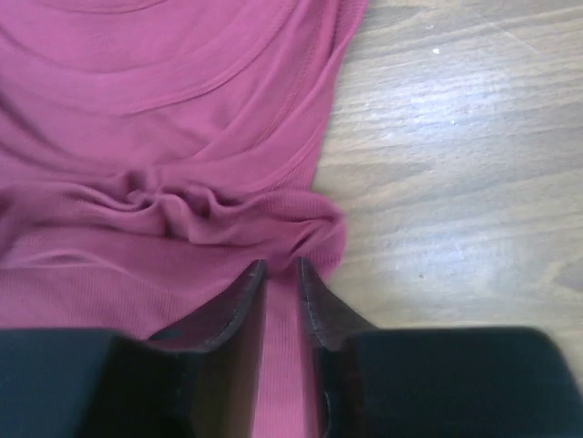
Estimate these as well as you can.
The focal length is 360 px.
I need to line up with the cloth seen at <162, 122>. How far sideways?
6.1 cm left
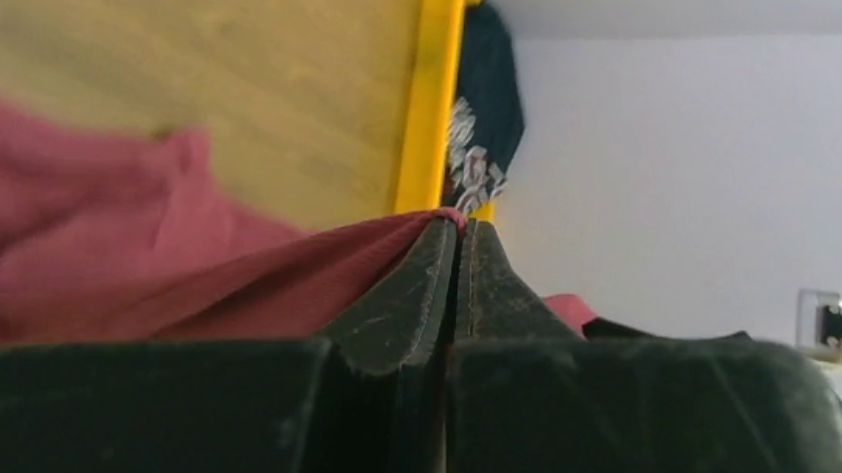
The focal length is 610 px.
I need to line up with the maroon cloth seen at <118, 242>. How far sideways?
21.6 cm left
